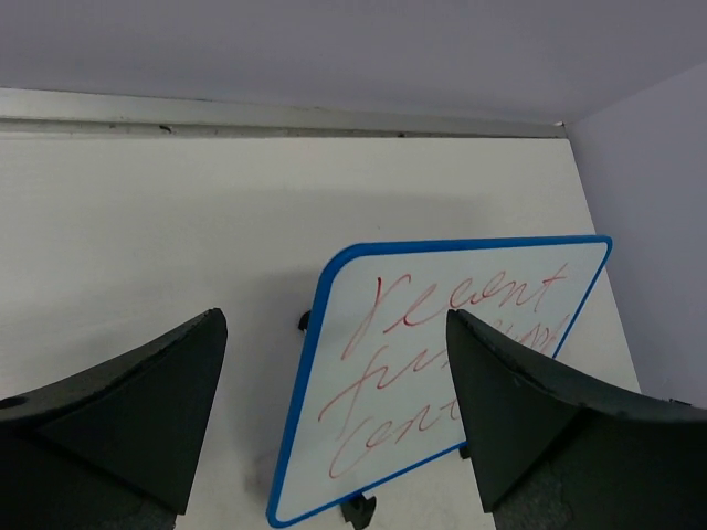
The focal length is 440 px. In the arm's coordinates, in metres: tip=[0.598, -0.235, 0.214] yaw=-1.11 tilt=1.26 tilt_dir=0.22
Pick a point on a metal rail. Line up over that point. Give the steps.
Metal rail: pixel (275, 114)
Where the gripper would land: (186, 357)
Gap right in the picture: about 0.053 m
Gap up in the picture: about 0.219 m
Picture right, in the arm's axes = (cos(yaw), sin(yaw)) = (cos(-1.11), sin(-1.11)) = (0.445, -0.896)
Picture up, in the arm's axes = (-sin(yaw), cos(yaw)) = (0.896, 0.445)
Move = gap right * picture right + gap up * picture up = 0.053 * (0.445, -0.896) + 0.219 * (0.896, 0.445) = (0.220, 0.050) m
Goal = tip + move = (0.598, -0.235) + (0.220, 0.050) = (0.818, -0.185) m
Length of the move = sqrt(0.220^2 + 0.050^2) = 0.226 m
Lined up to begin with (within 0.02 m)? 0.226 >= 0.02, so no
